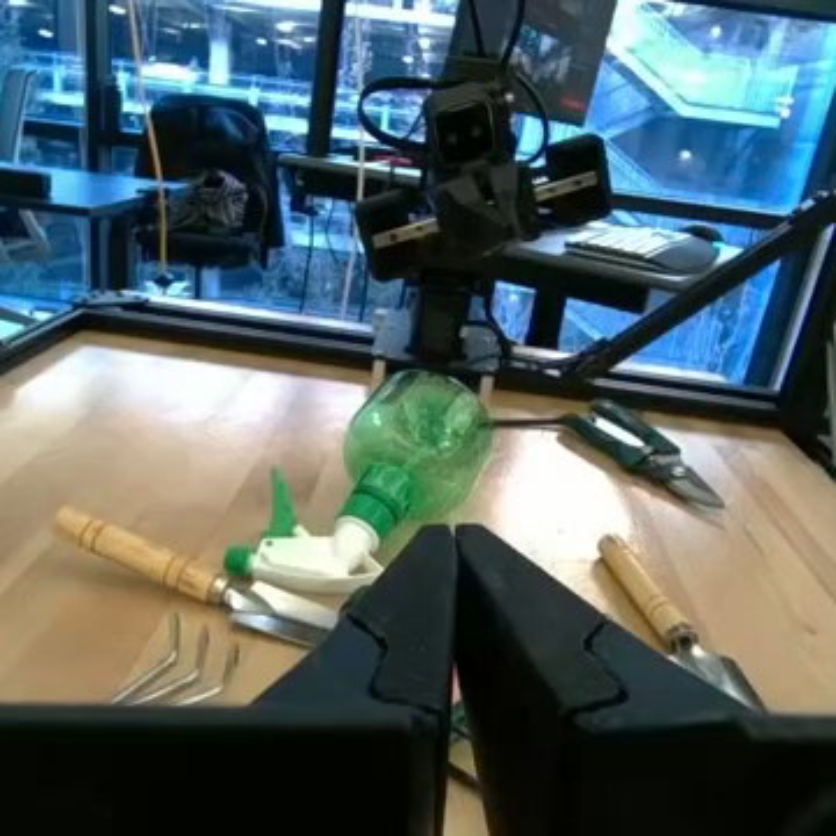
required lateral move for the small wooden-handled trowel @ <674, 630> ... right
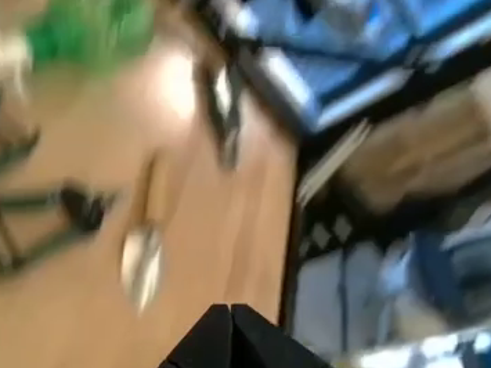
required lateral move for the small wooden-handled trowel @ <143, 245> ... left
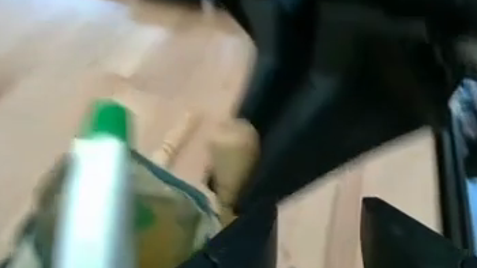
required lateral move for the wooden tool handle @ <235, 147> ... left
